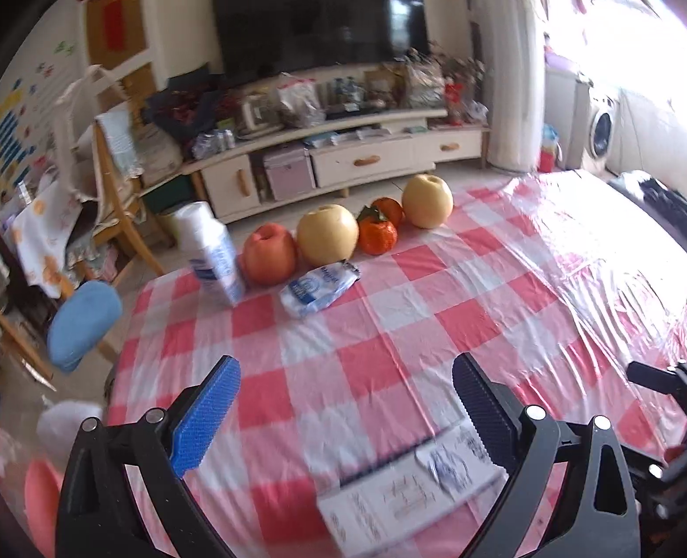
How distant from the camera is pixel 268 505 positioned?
15.6 centimetres

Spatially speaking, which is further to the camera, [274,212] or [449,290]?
[274,212]

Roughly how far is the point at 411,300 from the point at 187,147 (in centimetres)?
135.6

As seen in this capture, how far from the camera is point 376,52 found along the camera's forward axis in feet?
3.785

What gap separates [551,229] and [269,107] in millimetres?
1315

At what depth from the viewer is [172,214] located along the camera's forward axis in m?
1.213

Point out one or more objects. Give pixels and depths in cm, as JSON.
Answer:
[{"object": "white bottle", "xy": [210, 251], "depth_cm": 27.3}, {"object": "milk carton", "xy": [408, 493], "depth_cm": 13.2}, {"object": "checked tablecloth", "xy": [390, 335], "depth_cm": 26.9}]

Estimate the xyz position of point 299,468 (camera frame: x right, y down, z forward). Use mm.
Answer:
(-37, 155, 180)

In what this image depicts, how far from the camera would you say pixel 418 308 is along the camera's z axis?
0.289 metres

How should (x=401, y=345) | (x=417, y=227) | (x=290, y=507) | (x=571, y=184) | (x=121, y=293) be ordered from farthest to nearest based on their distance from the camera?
(x=121, y=293) > (x=571, y=184) > (x=417, y=227) > (x=401, y=345) > (x=290, y=507)

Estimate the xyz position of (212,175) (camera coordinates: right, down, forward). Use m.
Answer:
(-0.638, -0.506, 1.142)

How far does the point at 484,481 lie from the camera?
13.9cm

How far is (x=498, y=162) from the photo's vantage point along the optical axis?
1469 millimetres

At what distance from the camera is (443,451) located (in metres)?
0.151

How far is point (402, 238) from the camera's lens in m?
0.384

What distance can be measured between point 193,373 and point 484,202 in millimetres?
522

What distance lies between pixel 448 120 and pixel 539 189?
45.19 inches

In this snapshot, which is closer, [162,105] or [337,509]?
[337,509]
